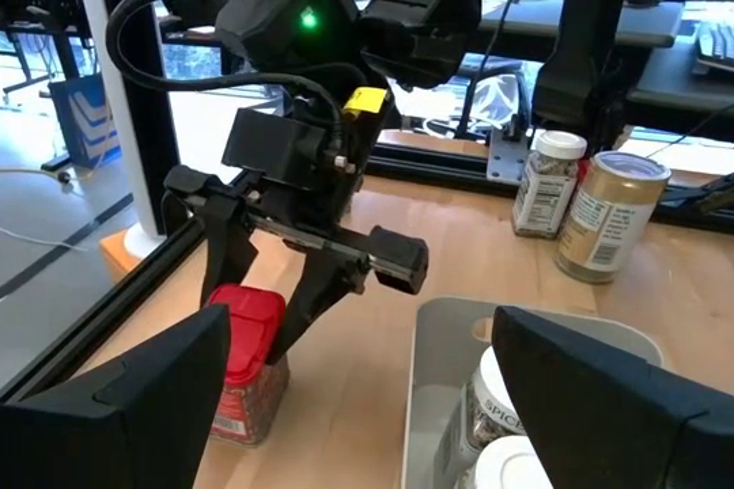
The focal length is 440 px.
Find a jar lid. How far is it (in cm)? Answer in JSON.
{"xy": [559, 144], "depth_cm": 42.0}
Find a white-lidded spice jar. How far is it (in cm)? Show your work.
Pixel: (549, 171)
Edge pixels: (532, 235), (563, 131)
Size in pixels = √((563 - 532)² + (235 - 131)²) = 109 px
Actual size ≈ 11.0 cm
Depth = focal length · actual size / size in pixels = 440 · 11.0 / 109 = 44.4 cm
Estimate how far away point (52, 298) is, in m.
1.671
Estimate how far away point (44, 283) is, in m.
1.744
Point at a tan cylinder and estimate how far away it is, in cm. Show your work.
Pixel: (623, 188)
Edge pixels: (577, 277), (636, 157)
Size in pixels = √((636 - 577)² + (277 - 157)²) = 134 px
Actual size ≈ 11.8 cm
Depth = focal length · actual size / size in pixels = 440 · 11.8 / 134 = 38.7 cm
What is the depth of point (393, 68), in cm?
28.3
